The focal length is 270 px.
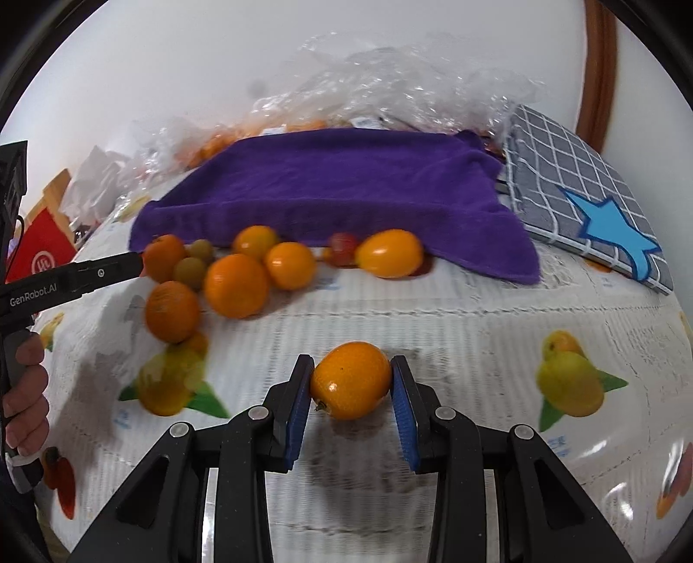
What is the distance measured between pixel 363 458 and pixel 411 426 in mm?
47

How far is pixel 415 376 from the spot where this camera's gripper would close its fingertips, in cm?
3.3

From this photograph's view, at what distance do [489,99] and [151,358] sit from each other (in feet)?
1.523

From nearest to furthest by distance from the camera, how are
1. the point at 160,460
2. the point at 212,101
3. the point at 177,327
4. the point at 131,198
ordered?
the point at 160,460 < the point at 177,327 < the point at 131,198 < the point at 212,101

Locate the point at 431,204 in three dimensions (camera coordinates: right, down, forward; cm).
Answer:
(5.5, -6.1, 17.0)

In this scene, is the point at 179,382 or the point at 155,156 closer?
the point at 179,382

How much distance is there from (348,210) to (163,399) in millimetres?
175

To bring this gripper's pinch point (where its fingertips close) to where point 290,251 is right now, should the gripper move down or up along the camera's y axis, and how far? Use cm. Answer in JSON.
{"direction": "up", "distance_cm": 6.3}

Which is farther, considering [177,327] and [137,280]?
[137,280]

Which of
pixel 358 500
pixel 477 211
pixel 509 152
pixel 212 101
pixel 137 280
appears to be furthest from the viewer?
pixel 212 101

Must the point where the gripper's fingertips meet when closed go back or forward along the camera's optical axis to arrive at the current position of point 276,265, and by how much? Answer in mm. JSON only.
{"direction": "forward", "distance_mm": 31}

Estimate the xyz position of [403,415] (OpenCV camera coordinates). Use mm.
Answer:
(18, 42, 84)

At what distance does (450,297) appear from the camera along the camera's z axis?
6.48 inches

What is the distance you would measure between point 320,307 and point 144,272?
18.4 centimetres

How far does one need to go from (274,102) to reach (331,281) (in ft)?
1.359

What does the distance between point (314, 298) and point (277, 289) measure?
0.028 metres

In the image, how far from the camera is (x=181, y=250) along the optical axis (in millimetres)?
183

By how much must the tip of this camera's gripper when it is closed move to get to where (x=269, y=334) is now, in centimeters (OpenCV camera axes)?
(-5.0, -1.2, 2.5)

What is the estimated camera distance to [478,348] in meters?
0.139

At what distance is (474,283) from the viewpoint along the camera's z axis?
0.561 ft

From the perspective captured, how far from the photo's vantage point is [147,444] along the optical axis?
0.102 metres

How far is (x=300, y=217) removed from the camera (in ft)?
0.620

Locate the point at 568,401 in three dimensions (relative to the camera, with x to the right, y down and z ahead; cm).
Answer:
(12.3, 6.1, 10.5)

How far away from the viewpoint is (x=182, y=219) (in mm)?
209

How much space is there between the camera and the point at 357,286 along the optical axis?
0.579 feet

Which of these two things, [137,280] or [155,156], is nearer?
[137,280]

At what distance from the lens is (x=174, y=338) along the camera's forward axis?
140mm
